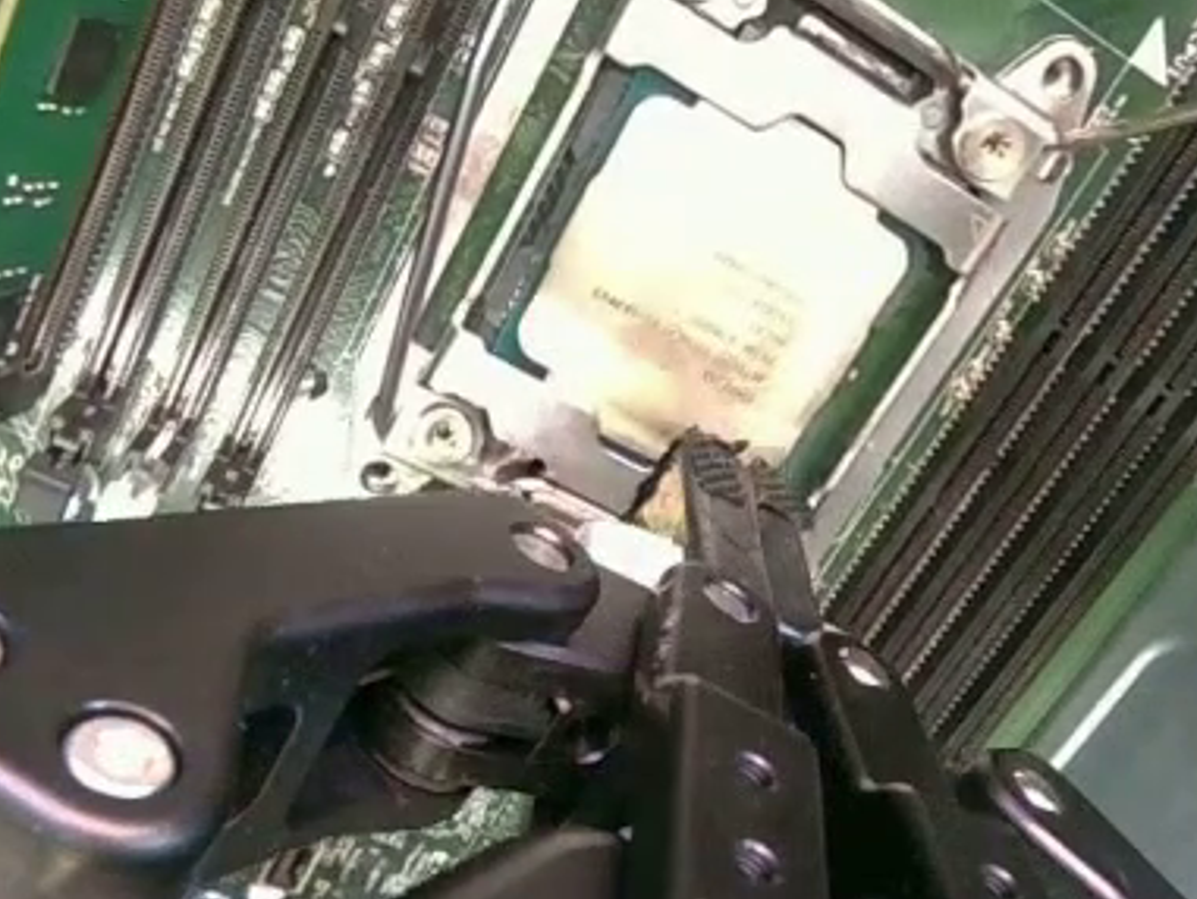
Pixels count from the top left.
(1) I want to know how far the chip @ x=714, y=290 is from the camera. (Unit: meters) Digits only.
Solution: 0.168
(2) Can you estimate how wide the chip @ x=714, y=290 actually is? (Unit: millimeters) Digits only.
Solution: 43
